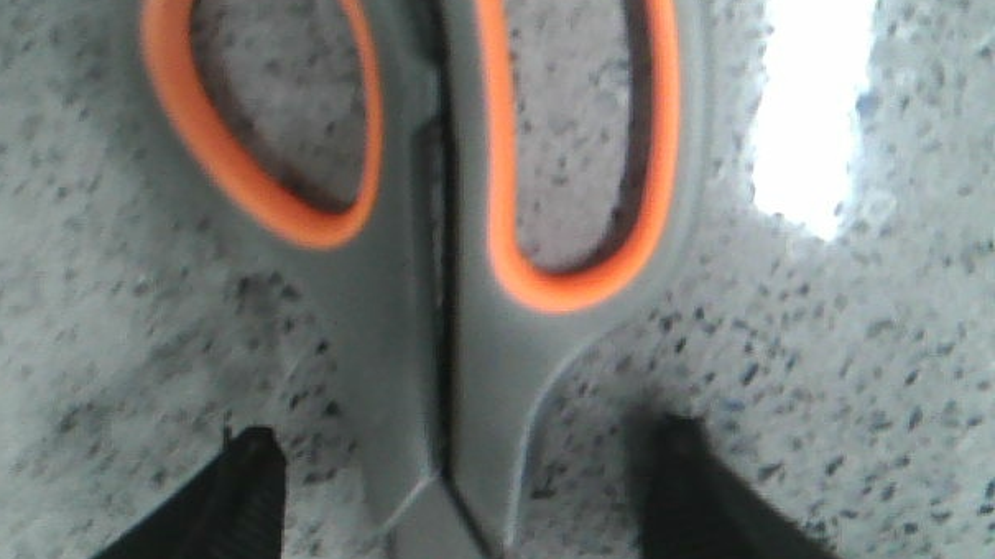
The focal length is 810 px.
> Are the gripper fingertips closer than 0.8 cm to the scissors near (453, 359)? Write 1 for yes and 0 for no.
0
